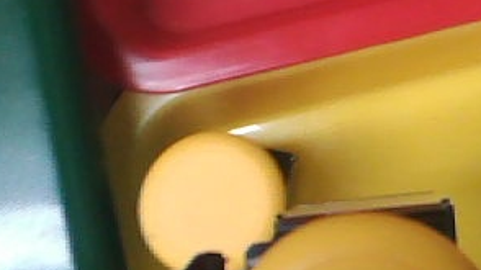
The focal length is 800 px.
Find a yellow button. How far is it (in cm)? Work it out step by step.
Pixel: (215, 187)
Edges: (138, 202), (283, 202)
Size in the image = 283 - 138 = 145 px
Physical size ≈ 3.8 cm
Depth = focal length · physical size / size in the image = 800 · 3.8 / 145 = 21.0 cm
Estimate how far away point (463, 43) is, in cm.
27.5
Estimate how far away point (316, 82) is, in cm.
27.6
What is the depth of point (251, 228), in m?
0.210
